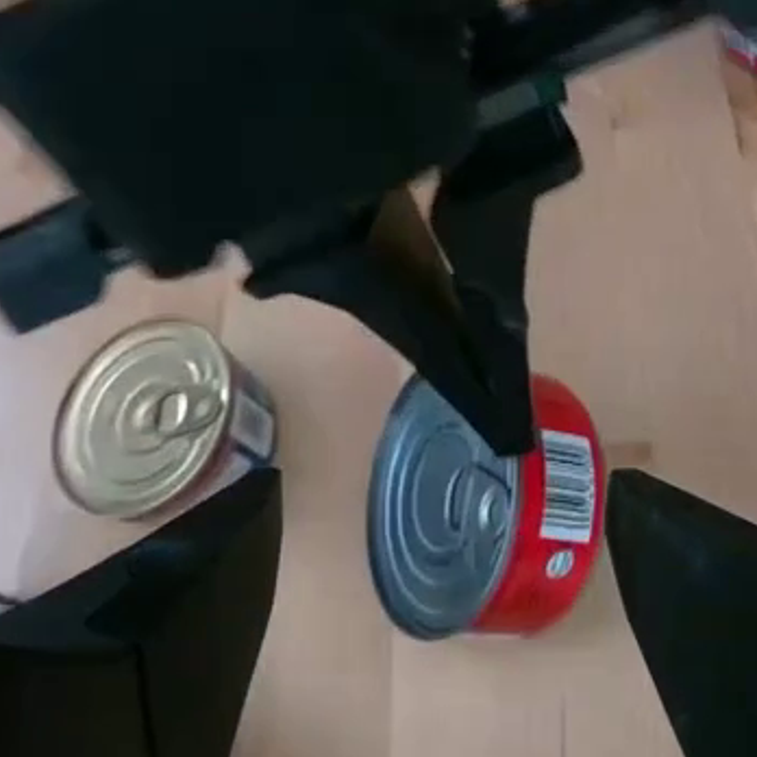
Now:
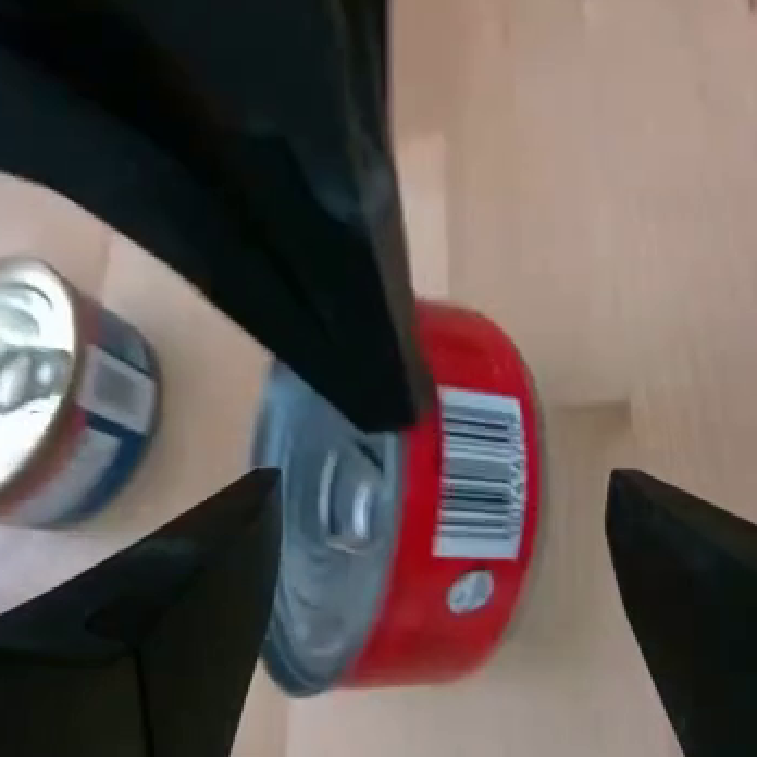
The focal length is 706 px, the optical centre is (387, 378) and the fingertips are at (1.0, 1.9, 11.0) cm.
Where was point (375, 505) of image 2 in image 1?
[494, 505]
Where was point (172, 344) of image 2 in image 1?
[282, 388]
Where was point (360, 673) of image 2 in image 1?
[480, 622]
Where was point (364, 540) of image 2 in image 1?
[485, 529]
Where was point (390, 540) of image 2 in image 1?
[509, 528]
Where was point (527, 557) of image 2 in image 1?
[594, 541]
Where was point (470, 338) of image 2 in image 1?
[556, 397]
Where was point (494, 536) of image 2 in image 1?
[575, 526]
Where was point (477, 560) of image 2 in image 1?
[564, 542]
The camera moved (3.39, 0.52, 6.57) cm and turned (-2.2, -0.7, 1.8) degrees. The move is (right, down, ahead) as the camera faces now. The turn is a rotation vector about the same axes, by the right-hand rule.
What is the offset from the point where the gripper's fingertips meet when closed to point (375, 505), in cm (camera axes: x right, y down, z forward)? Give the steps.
In image 1: (494, 505)
Lens distortion: small
With the camera's turn undone = (494, 505) rotated by (2.2, 0.7, -1.8) degrees = (506, 474)
Disparity in x = 506 − 375 = 131 px
Pixels from centre = 506 − 387 = 119 px
Depth = (focal length × move right − pixels from centre × move ahead) / disparity = (706 × 3.39 − 119 × 6.57) / 131 = (2393.34 − 781.83) / 131 = 1611.51 / 131 = 12.3 cm
Right of the camera = (x − centre x) × depth / focal length = (375 − 387) × 12.3 / 706 = -0.2 cm
Down from the camera = (y − centre y) × depth / focal length = (505 − 378) × 12.3 / 706 = 2.2 cm
From the fingertips = (right, down, depth) − fingertips = (-0.2, 2.2, 12.3) − (1.0, 1.9, 11.0) = (-1.2, 0.3, 1.3) cm
Between the fingers? maybe
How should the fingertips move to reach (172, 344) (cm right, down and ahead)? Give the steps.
In image 1: (282, 388)
Lens distortion: small
With the camera's turn undone = (282, 388) rotated by (2.2, 0.7, -1.8) degrees = (291, 364)
Disparity in x = 291 − 172 = 119 px
Pixels from centre = 291 − 387 = -96 px
Depth = (focal length × move right − pixels from centre × move ahead) / disparity = (706 × 3.39 − (-96) × 6.57) / 119 = (2393.34 − (-630.72)) / 119 = 3024.06 / 119 = 25.4 cm
Right of the camera = (x − centre x) × depth / focal length = (172 − 387) × 25.4 / 706 = -7.7 cm
Down from the camera = (y − centre y) × depth / focal length = (344 − 378) × 25.4 / 706 = -1.2 cm
From the fingertips = (right, down, depth) − fingertips = (-7.7, -1.2, 25.4) − (1.0, 1.9, 11.0) = (-8.7, -3.1, 14.4) cm
Between the fingers? no
